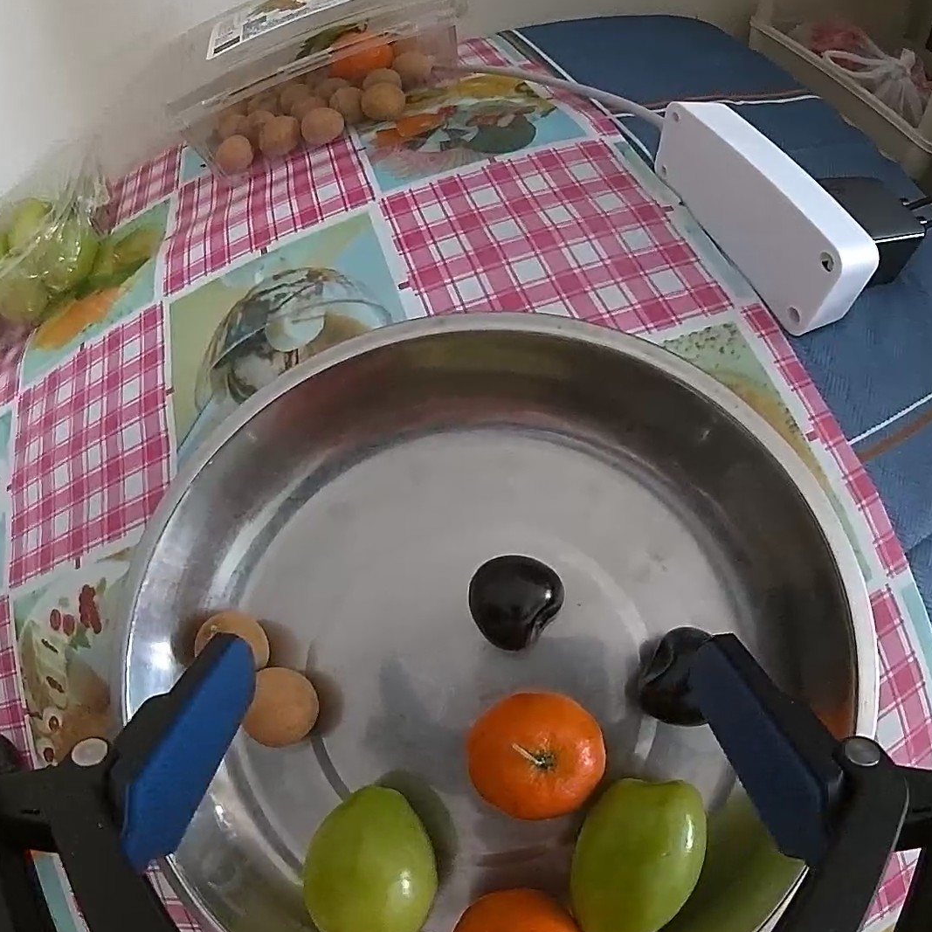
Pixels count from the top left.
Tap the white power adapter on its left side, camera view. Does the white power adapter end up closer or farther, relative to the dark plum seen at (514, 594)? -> farther
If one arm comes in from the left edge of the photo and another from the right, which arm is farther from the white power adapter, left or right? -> left
